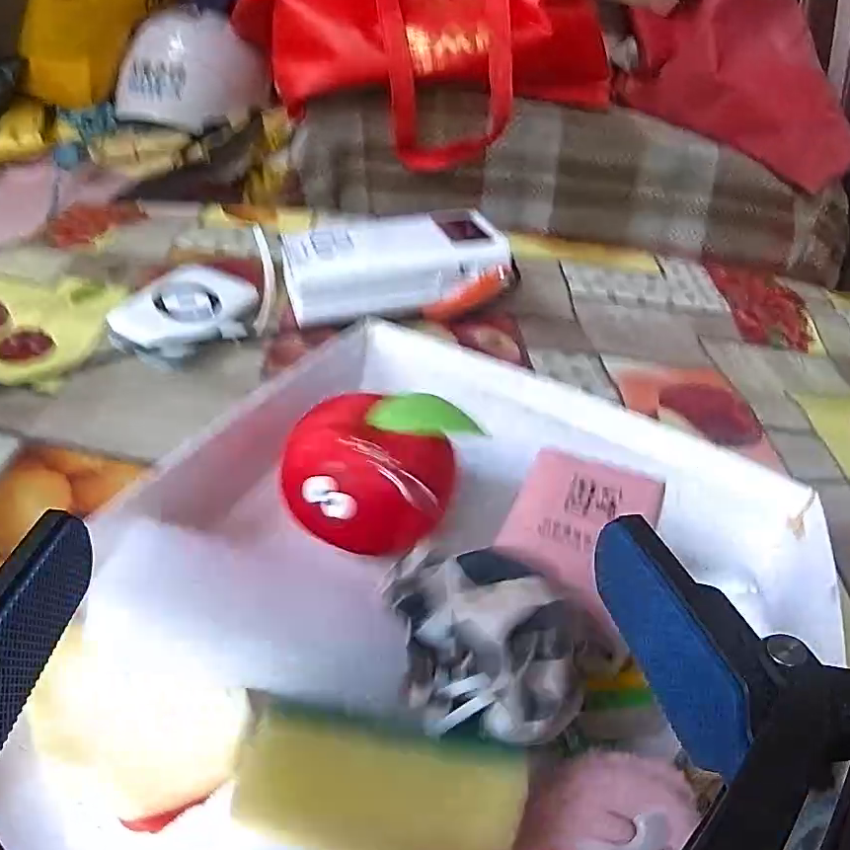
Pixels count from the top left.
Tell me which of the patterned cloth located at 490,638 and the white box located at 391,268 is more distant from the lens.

The white box

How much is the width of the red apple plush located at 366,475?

Around 2.5 inches

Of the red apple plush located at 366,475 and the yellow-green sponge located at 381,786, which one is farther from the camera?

The red apple plush

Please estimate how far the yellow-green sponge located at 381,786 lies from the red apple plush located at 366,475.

Around 4.5 inches

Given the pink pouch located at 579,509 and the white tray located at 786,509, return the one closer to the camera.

The pink pouch

